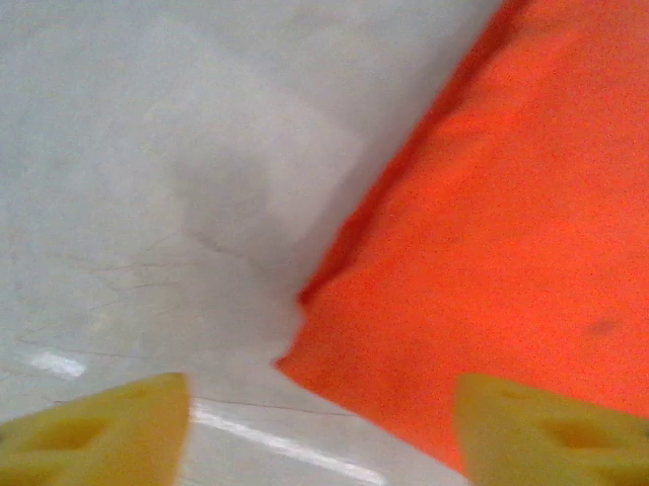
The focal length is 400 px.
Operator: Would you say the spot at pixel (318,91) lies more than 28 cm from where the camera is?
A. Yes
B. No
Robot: B. No
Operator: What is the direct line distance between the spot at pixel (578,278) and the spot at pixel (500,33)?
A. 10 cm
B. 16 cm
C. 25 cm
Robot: A. 10 cm
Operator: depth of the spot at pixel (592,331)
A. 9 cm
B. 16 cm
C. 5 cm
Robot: B. 16 cm
